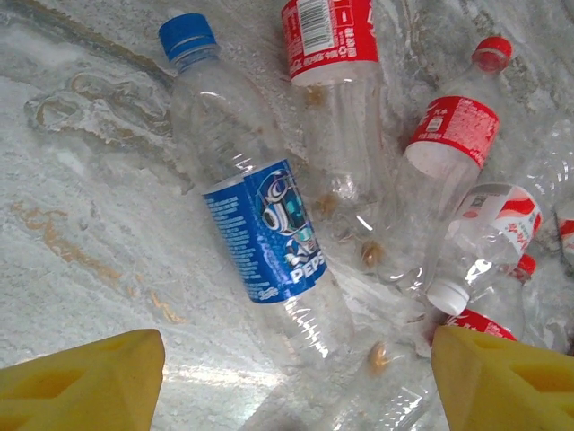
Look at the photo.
In camera coordinates, the point at (356, 399) has a depth of 316 mm.
Seen from the camera, the point at (154, 153) lies at a depth of 229 mm.
Checking the point at (515, 283) against the point at (230, 291), the one with less depth is the point at (230, 291).
Relative to the point at (45, 16), the point at (556, 221) is further back by 231 mm.
The point at (410, 19) sits 315 mm from the camera.
The point at (515, 283) lies at a distance from the point at (230, 291) of about 278 mm.
